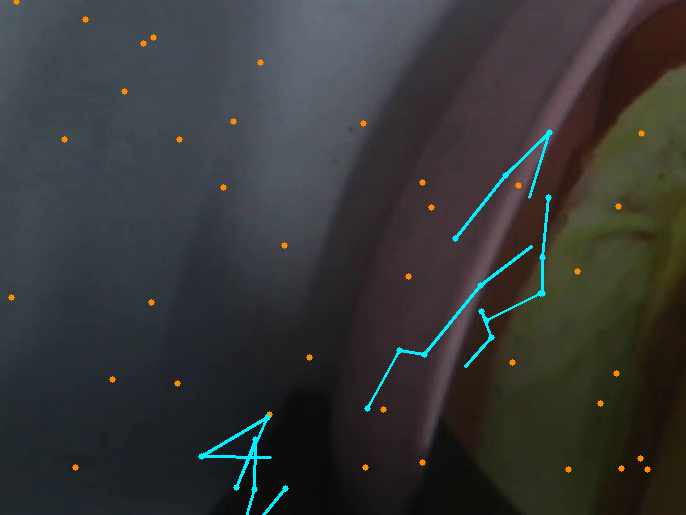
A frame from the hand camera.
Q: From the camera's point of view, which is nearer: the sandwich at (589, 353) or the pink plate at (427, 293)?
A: pink plate
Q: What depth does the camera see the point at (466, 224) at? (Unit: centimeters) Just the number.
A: 8.6
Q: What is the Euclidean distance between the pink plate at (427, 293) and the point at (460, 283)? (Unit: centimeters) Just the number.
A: 0.5
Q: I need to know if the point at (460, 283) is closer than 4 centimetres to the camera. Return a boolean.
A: False
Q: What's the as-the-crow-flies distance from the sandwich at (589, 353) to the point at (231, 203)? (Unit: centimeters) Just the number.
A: 6.3
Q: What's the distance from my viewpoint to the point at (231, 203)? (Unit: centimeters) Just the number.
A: 10.4
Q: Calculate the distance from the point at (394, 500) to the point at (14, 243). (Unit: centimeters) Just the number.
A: 5.4
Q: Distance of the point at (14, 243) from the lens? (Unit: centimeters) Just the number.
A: 8.8
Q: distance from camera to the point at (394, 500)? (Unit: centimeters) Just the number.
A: 9.1
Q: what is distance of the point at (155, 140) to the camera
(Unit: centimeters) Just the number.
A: 9.5
